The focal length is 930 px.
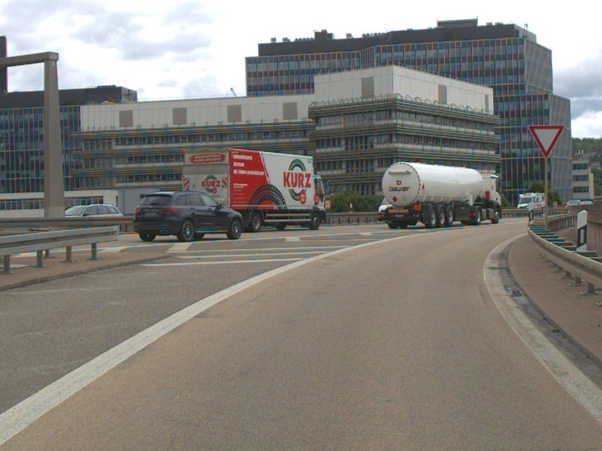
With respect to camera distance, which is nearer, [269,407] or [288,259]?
[269,407]

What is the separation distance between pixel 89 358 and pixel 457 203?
46482mm

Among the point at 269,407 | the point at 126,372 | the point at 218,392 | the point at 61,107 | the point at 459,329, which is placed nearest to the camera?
the point at 269,407

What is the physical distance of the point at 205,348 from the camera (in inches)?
374

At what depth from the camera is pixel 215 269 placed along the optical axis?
1935 cm

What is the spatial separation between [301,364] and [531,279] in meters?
8.91

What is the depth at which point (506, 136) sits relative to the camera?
2148cm

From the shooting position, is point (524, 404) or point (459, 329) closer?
point (524, 404)

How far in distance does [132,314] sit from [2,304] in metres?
2.16

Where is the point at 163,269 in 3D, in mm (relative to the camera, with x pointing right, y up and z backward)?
(-2822, -865, -19200)

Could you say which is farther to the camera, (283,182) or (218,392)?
(283,182)

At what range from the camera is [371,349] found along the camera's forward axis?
958 centimetres

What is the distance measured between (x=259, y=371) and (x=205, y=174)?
31704mm

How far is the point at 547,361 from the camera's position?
348 inches

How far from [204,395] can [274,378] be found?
0.81 meters

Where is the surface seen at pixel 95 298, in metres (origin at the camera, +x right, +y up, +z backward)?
(-3.05, -1.02, -13.88)

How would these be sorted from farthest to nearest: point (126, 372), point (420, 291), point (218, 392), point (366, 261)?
1. point (366, 261)
2. point (420, 291)
3. point (126, 372)
4. point (218, 392)

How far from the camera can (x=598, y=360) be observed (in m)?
9.00

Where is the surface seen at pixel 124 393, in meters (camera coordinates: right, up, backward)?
(-1.37, -1.25, -7.33)

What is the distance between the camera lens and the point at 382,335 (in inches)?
412

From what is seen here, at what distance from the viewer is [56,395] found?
732cm

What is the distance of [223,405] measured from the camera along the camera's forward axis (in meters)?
6.96

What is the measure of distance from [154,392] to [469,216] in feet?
161
